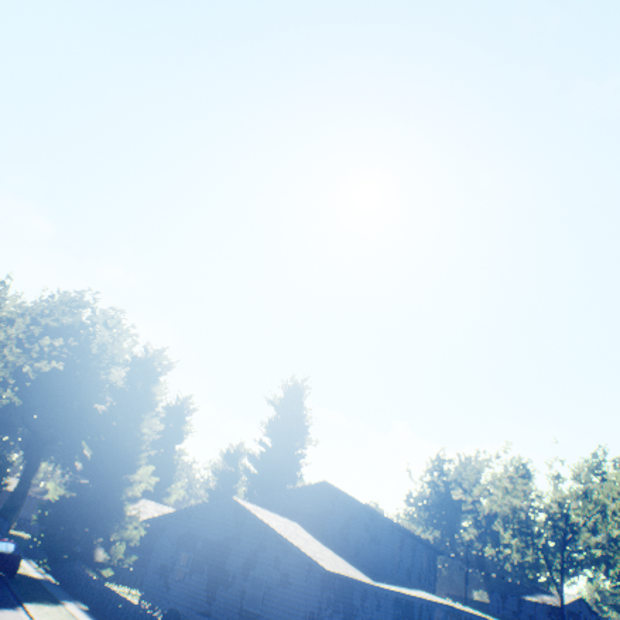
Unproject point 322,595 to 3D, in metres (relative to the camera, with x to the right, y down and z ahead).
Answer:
(0.45, 14.00, 22.66)

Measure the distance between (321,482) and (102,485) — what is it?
1527 cm

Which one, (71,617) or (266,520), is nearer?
(71,617)

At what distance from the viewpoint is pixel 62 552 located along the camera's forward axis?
25.7 metres

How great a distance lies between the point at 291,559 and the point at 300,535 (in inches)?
131

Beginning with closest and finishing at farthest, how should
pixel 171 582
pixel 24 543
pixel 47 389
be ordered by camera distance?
pixel 171 582
pixel 24 543
pixel 47 389

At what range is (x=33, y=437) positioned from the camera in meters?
58.8

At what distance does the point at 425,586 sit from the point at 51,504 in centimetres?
2701

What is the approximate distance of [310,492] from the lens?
34.5m

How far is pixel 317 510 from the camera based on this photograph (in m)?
33.5

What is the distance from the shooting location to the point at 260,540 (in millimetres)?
23470

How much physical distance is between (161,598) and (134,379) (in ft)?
44.4

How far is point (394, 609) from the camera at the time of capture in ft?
97.8

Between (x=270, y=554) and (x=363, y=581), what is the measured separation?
5029 mm

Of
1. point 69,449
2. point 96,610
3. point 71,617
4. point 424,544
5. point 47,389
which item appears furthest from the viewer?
point 69,449

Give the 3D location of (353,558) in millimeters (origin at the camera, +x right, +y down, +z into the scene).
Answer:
(2589, 16039, 29899)

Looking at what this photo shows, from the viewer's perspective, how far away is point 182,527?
2607cm

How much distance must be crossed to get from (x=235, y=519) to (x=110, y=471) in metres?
9.34

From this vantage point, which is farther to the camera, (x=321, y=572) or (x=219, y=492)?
(x=219, y=492)

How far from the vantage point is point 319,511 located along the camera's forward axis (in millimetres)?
33355

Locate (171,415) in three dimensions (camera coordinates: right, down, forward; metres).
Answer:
(-18.78, 14.24, 59.12)

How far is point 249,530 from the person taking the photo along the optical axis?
24.1 meters

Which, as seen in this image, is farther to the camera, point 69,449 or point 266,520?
point 69,449
